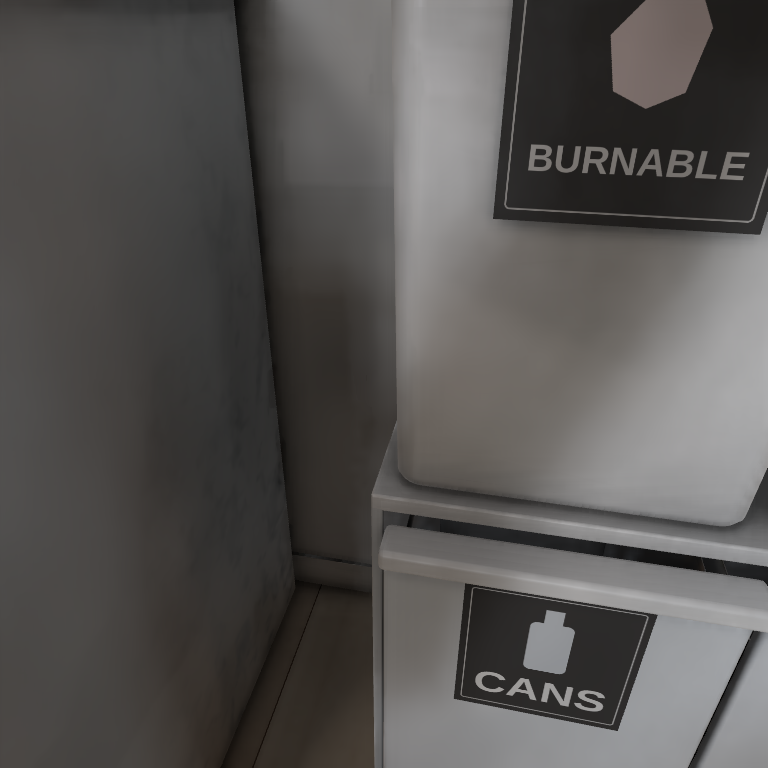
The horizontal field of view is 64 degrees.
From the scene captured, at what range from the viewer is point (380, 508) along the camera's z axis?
37.3cm

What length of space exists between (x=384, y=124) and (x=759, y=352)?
0.445m

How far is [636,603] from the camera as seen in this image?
0.332 metres

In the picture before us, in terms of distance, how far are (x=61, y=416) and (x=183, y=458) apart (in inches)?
6.91

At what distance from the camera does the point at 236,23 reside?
59.7 centimetres

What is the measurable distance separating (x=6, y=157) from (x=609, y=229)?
0.316 metres

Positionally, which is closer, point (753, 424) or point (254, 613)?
point (753, 424)

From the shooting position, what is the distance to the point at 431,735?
0.462 meters

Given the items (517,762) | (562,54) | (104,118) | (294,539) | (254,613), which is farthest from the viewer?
(294,539)

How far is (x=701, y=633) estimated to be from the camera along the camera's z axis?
0.354m

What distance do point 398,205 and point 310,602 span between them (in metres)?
0.791

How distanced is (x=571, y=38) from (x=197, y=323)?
1.369 feet

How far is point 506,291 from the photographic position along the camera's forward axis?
0.973 feet

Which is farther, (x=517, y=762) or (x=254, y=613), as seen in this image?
(x=254, y=613)

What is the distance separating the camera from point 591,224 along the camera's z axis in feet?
0.882

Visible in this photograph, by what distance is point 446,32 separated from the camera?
0.805 feet

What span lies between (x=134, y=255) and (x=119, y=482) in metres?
0.172

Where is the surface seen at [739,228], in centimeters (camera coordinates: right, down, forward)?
(14.8, -6.5, 25.7)

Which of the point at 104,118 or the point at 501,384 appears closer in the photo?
the point at 501,384

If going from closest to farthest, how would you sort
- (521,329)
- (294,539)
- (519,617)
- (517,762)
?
(521,329), (519,617), (517,762), (294,539)

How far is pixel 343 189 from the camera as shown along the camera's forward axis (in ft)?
2.157

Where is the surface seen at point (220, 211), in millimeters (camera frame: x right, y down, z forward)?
(-155, -164, 587)

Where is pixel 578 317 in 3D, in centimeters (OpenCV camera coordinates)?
(9.3, -3.2, 29.6)
